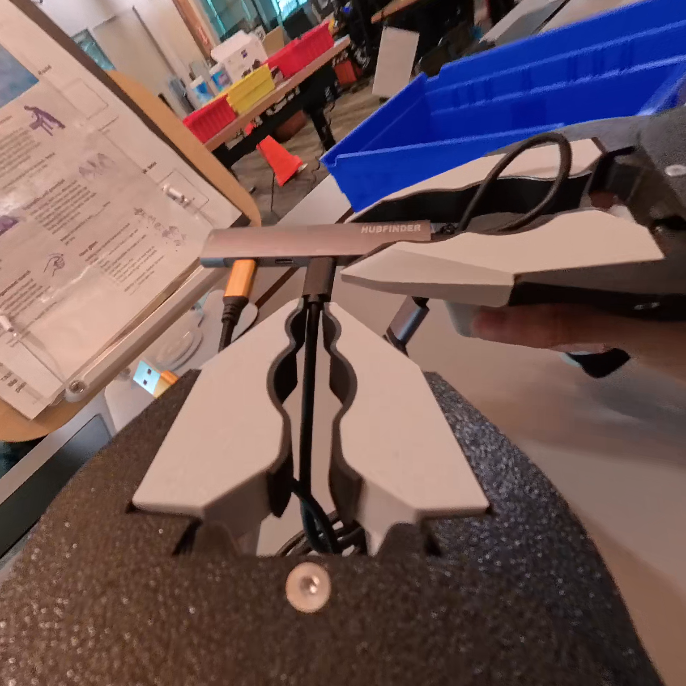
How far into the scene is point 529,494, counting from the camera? Maybe 7.0cm.
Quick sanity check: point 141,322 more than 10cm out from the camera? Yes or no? Yes
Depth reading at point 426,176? Around 36.5cm.
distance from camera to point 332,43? It's roughly 184.2cm from the lens.
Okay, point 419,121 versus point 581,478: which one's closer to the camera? Point 581,478 is closer.
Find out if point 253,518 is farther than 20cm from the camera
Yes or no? No
